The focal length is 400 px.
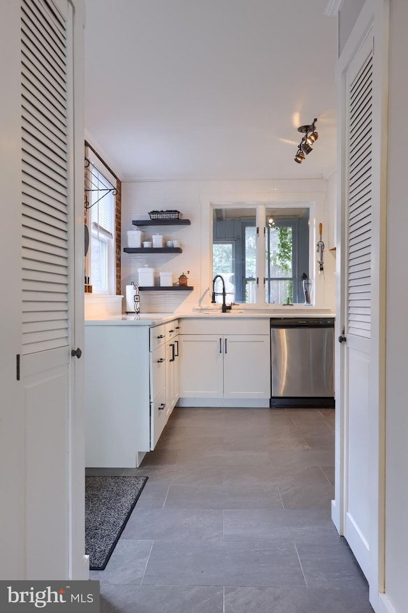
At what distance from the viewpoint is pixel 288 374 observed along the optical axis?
163 inches

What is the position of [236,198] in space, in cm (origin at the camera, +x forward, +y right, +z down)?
(483, 39, -132)

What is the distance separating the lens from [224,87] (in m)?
2.78

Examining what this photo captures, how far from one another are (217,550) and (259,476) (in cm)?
81

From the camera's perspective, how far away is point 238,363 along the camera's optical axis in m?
4.15

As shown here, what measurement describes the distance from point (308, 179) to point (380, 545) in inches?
166

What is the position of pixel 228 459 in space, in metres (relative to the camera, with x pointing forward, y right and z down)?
(2.75, 0.17, 1.06)

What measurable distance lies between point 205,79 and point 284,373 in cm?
280

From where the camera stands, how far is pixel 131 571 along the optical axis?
5.22ft

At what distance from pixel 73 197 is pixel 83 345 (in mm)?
513

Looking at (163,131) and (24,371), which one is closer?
(24,371)

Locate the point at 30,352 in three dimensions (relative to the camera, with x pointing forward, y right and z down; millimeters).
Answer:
(1048, -459, 121)

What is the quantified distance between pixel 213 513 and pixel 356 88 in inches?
83.0

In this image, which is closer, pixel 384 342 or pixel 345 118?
pixel 384 342

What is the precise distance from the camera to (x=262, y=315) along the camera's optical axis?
414cm

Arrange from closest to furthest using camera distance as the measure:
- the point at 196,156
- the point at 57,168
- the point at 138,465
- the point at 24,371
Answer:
the point at 24,371 → the point at 57,168 → the point at 138,465 → the point at 196,156

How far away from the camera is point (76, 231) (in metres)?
1.35

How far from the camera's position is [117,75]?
2.66 metres

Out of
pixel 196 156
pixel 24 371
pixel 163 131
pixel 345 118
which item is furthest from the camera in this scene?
pixel 196 156

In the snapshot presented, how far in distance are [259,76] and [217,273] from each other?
2.55 metres

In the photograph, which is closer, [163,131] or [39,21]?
[39,21]

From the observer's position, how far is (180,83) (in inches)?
108

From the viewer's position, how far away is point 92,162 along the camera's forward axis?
3.72 m
